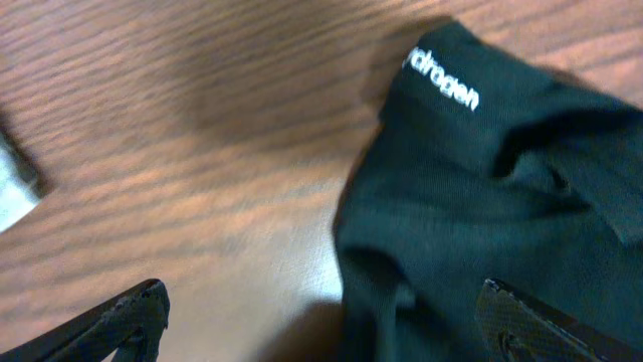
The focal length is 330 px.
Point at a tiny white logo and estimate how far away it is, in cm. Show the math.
Position in the image: (454, 89)
Edges: (409, 53), (479, 101)
Size in pixels = sqrt((479 - 409)^2 + (101 - 53)^2) = 85 px
Actual size ≈ 4.0 cm
Distance from the camera = focal length * actual size / size in pixels = 330 * 4.0 / 85 = 15.5 cm
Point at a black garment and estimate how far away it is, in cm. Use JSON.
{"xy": [494, 194], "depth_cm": 16.9}
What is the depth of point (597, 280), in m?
0.17
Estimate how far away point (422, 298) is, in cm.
17.5
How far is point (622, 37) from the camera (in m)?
0.17
